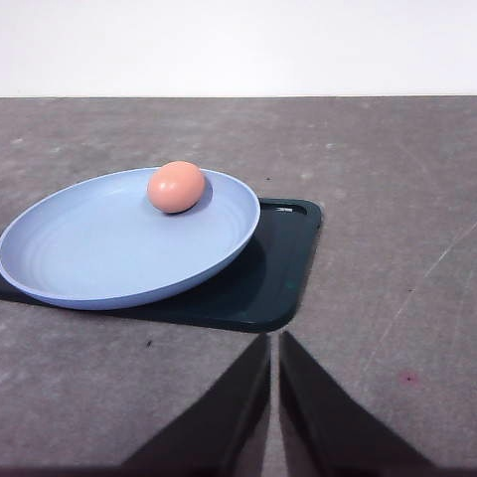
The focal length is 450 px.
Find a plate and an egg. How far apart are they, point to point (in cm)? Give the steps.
Plate: pixel (92, 247), depth: about 36.8 cm
Egg: pixel (177, 186), depth: about 38.7 cm
Difference across the image: about 8.3 cm
Depth difference = 38.7 - 36.8 = 1.9 cm
Total distance = sqrt(difference across the image^2 + depth difference^2) = sqrt(8.3^2 + 1.9^2) = 8.5 cm
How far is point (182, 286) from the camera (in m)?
0.29
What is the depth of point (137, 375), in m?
0.27
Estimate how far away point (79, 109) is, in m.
0.73
